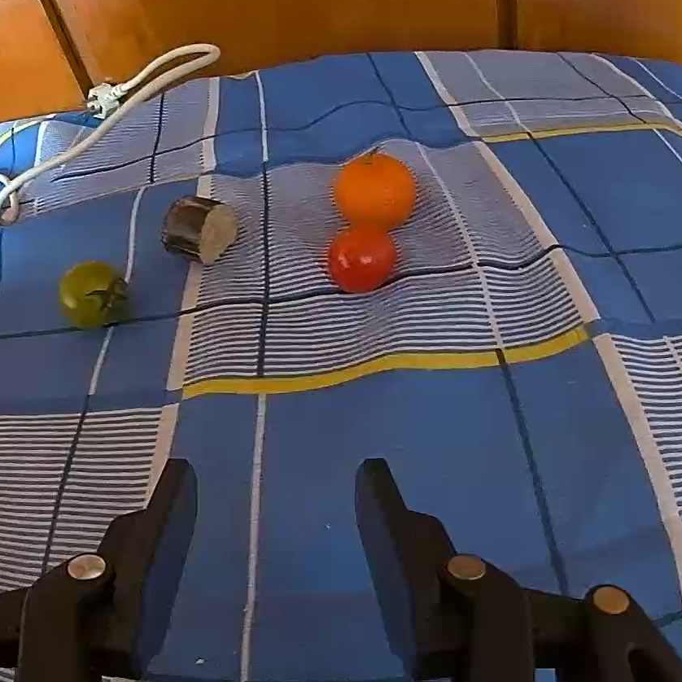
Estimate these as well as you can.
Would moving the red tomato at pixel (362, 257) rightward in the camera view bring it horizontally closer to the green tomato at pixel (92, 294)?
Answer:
no
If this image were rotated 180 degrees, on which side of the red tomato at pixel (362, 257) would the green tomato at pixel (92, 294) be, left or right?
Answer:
right
